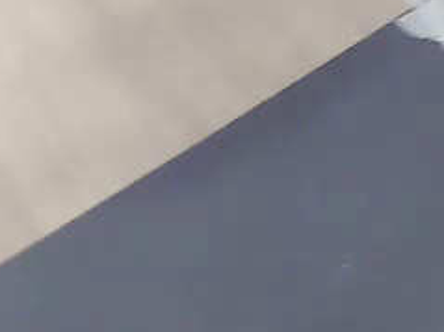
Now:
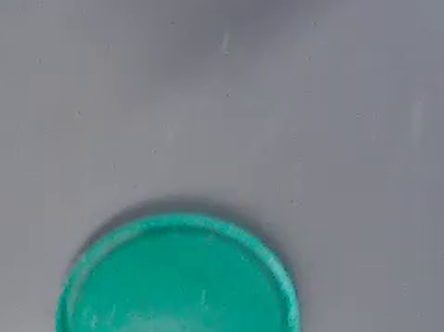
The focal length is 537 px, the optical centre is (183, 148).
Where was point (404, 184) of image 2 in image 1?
out of view
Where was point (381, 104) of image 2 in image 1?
out of view
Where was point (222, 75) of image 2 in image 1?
out of view
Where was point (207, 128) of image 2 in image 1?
out of view
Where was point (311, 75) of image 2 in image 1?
out of view
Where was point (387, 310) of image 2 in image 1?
out of view
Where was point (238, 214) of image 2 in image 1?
out of view
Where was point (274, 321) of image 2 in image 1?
out of view
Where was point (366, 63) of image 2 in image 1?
out of view
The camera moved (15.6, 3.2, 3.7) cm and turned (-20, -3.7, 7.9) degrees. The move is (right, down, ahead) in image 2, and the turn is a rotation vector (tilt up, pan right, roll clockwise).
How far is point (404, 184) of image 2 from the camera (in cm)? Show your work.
In image 1: out of view, so can't triangulate
Depth by eye ≈ 18.9 cm
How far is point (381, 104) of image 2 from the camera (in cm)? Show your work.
In image 1: out of view, so can't triangulate
Depth by eye ≈ 19.0 cm
